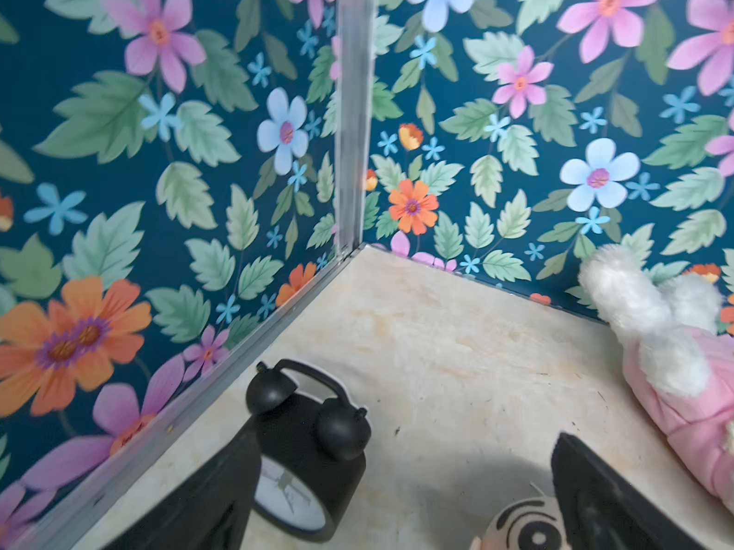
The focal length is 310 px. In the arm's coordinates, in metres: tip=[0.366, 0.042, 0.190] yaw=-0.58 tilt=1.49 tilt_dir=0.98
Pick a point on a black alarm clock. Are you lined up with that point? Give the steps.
Black alarm clock: pixel (304, 457)
Spot straight below the gripper: below the picture
Error right in the picture ≈ -0.046 m
Error up in the picture ≈ 0.046 m
Picture right, in the arm's axes = (cos(yaw), sin(yaw)) = (cos(-0.58), sin(-0.58)) = (0.836, -0.548)
Picture up, in the arm's axes = (-sin(yaw), cos(yaw)) = (0.548, 0.836)
Move = error right × picture right + error up × picture up = -0.046 × (0.836, -0.548) + 0.046 × (0.548, 0.836) = (-0.013, 0.064) m
Goal = tip + move = (0.366, 0.042) + (-0.013, 0.064) = (0.353, 0.106) m
Distance to move = √((-0.013)² + 0.064²) = 0.065 m
Lined up (within 0.02 m)? 0.065 ≥ 0.02, so no
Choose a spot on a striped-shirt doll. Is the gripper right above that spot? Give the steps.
Striped-shirt doll: pixel (525, 528)
Spot straight below the gripper: below the picture
Error right in the picture ≈ 0.088 m
Error up in the picture ≈ 0.029 m
Picture right, in the arm's axes = (cos(yaw), sin(yaw)) = (cos(-0.58), sin(-0.58)) = (0.836, -0.548)
Picture up, in the arm's axes = (-sin(yaw), cos(yaw)) = (0.548, 0.836)
Move = error right × picture right + error up × picture up = 0.088 × (0.836, -0.548) + 0.029 × (0.548, 0.836) = (0.089, -0.024) m
Goal = tip + move = (0.366, 0.042) + (0.089, -0.024) = (0.455, 0.018) m
Distance to move = √(0.089² + (-0.024)²) = 0.092 m
Lined up (within 0.02 m)? 0.092 ≥ 0.02, so no
